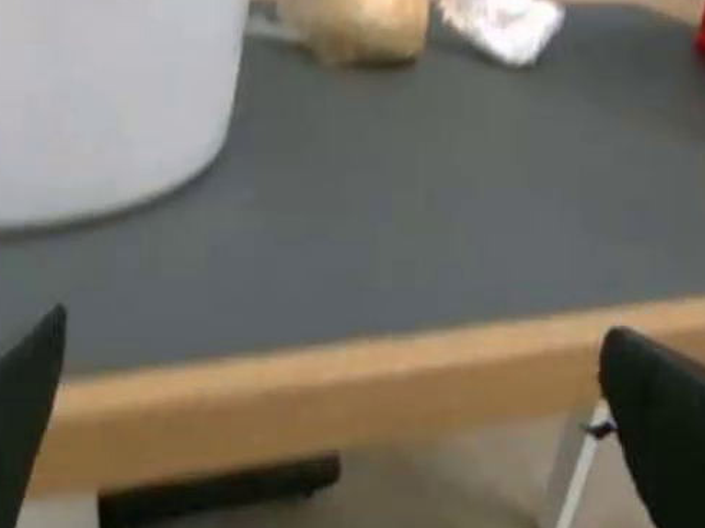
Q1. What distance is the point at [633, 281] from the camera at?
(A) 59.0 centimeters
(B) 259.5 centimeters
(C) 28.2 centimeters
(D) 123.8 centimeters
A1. (C) 28.2 centimeters

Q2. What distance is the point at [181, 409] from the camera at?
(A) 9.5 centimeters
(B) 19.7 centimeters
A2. (B) 19.7 centimeters

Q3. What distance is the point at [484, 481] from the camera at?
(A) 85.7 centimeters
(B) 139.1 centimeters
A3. (B) 139.1 centimeters

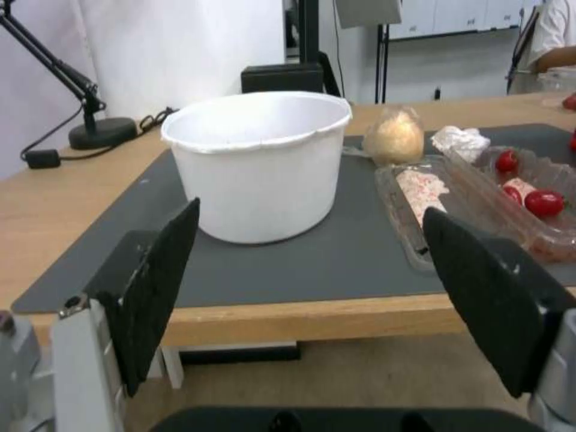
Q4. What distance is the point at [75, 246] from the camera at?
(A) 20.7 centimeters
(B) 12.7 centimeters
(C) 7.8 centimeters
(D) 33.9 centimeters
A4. (D) 33.9 centimeters

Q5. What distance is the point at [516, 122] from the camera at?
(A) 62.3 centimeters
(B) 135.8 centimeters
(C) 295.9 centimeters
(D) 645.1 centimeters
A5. (A) 62.3 centimeters

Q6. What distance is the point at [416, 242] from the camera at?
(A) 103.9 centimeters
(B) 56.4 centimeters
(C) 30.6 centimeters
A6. (C) 30.6 centimeters

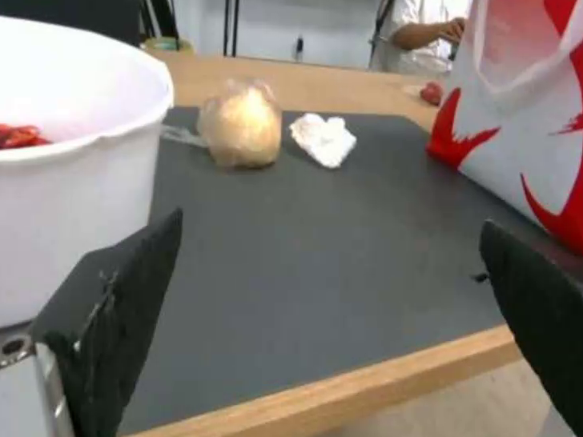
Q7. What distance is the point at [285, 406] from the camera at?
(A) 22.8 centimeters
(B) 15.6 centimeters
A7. (A) 22.8 centimeters

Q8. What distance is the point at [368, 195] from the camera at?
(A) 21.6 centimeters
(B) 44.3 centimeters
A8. (B) 44.3 centimeters

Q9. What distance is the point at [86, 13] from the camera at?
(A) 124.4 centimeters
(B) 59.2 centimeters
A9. (B) 59.2 centimeters

